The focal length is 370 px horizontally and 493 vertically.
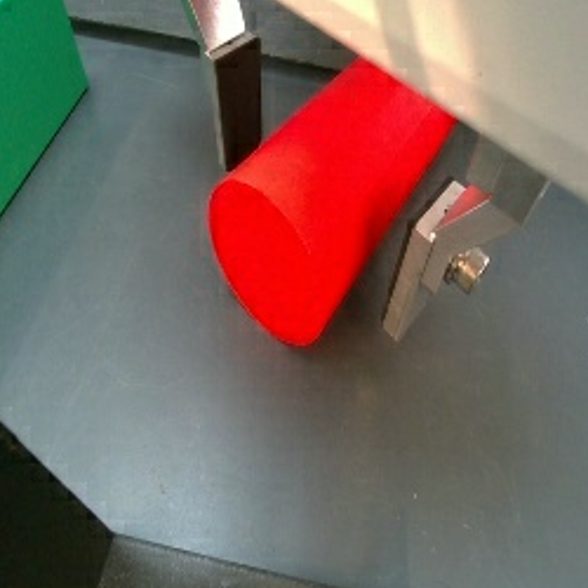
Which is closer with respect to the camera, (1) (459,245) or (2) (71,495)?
(2) (71,495)

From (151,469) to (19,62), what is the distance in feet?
0.49

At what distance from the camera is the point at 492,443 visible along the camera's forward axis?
5.03 inches

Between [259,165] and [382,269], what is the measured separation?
0.07m

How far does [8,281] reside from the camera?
143 mm

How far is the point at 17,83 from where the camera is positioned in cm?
16.1

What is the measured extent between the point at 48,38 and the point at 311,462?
0.632 ft

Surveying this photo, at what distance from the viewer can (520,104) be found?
6.1 centimetres

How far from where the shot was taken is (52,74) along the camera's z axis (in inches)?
7.13

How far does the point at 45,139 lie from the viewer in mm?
181

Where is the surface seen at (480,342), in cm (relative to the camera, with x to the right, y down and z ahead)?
(7.5, 1.4, 14.8)

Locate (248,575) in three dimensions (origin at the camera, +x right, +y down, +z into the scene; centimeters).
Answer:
(-1.2, 5.6, 9.7)

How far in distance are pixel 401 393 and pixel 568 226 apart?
12.2cm

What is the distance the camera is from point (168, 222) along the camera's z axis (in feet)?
0.54

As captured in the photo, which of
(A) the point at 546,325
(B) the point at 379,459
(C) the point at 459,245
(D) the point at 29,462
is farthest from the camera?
(A) the point at 546,325

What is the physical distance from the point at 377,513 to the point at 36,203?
0.17 meters

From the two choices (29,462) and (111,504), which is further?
(111,504)

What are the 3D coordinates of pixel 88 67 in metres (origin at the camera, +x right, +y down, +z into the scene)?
(-0.126, -0.104, 0.221)

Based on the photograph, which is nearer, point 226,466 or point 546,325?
point 226,466

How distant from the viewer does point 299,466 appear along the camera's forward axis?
0.12m

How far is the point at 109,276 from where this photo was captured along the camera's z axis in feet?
0.49

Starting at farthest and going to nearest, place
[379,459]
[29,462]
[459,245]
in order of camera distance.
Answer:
[379,459], [459,245], [29,462]

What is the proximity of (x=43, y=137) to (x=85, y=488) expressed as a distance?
0.450 feet
